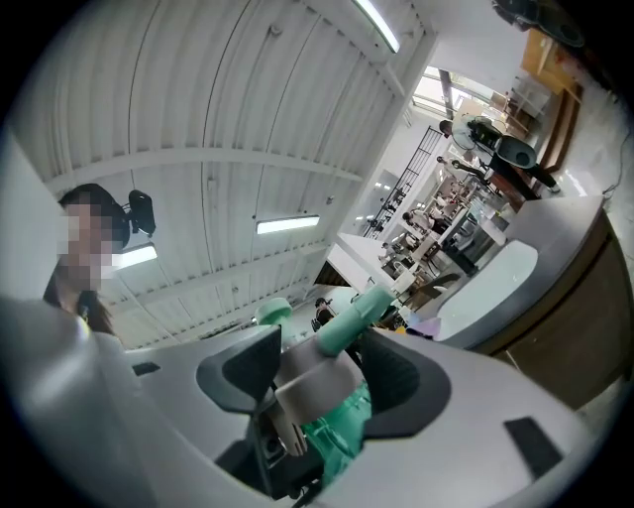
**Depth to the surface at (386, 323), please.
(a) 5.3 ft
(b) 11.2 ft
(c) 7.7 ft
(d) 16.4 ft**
b

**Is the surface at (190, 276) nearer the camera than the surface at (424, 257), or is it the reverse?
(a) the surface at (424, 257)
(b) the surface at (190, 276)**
b

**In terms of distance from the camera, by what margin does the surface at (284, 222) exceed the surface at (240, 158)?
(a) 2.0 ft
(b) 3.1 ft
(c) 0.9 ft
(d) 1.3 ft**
b

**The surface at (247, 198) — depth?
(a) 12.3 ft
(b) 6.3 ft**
b

